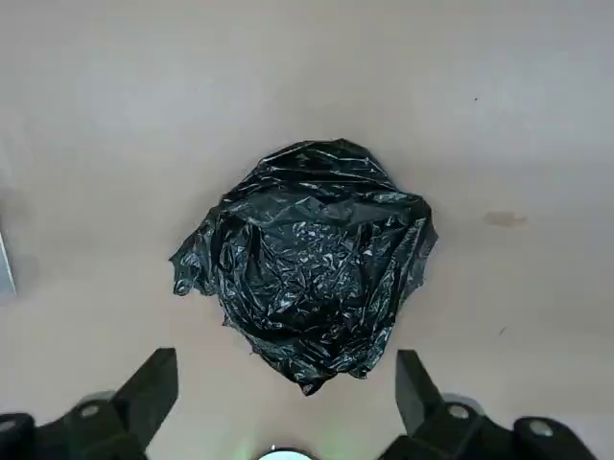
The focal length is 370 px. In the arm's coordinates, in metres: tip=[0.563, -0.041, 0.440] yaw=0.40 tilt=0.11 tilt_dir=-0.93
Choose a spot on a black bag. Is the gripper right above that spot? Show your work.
Black bag: at (312, 251)
Where the gripper would land: (299, 216)
Offset right in the image ≈ 0.019 m
Offset up in the image ≈ -0.079 m
Image right, in the arm's axes = (cos(yaw), sin(yaw)) = (cos(0.40), sin(0.40)) = (0.921, 0.389)
Image up, in the arm's axes = (-sin(yaw), cos(yaw)) = (-0.389, 0.921)
Move = offset right × image right + offset up × image up = 0.019 × (0.921, 0.389) + (-0.079) × (-0.389, 0.921) = (0.048, -0.065) m
Target = tip + move = (0.563, -0.041) + (0.048, -0.065) = (0.611, -0.106) m
Distance to move = √(0.048² + (-0.065)²) = 0.081 m
Lined up (within 0.02 m)? 0.081 ≥ 0.02, so no
